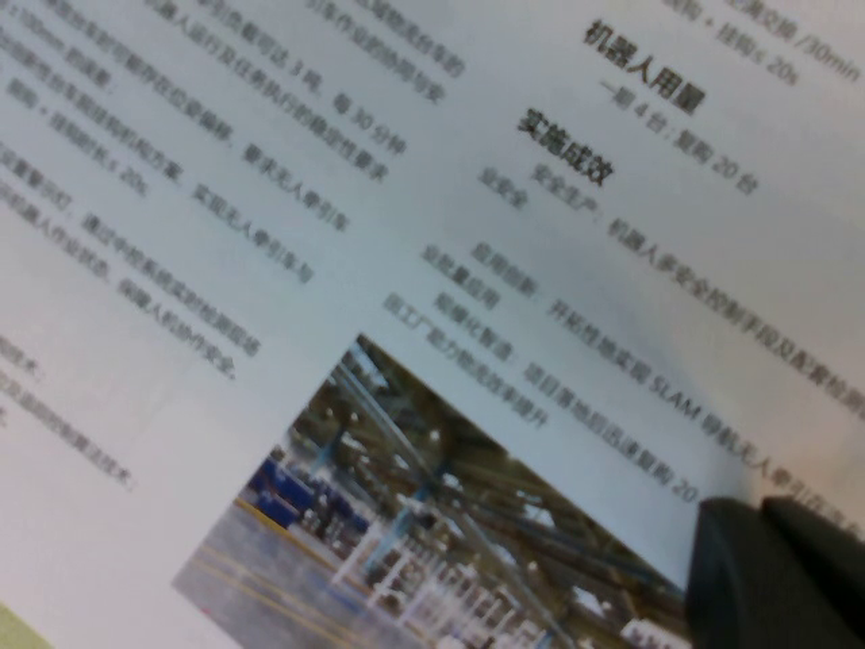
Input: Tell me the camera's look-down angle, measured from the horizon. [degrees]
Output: 81
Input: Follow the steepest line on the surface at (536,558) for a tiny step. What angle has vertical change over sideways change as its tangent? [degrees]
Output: 0
